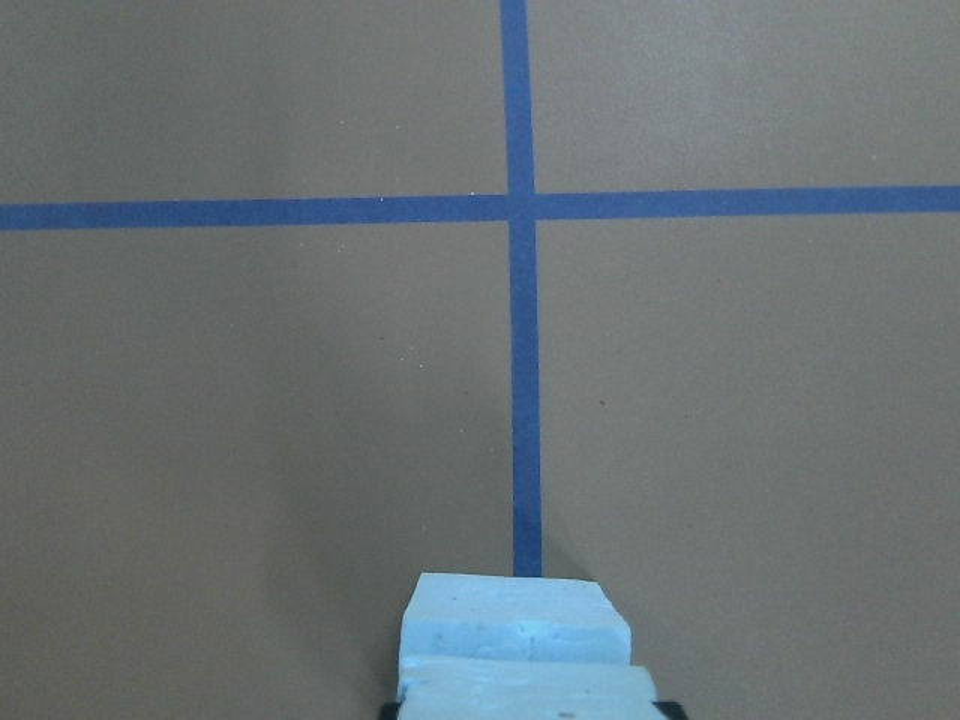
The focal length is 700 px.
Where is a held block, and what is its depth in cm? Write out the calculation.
Pixel: (525, 693)
Edges: (401, 687), (653, 687)
Size in pixels = 653 - 401 = 252 px
True size ≈ 6.0 cm
Distance = focal length · true size / size in pixels = 700 · 6.0 / 252 = 16.7 cm
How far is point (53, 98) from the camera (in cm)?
26.6
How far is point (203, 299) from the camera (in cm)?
25.9
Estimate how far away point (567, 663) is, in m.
0.175
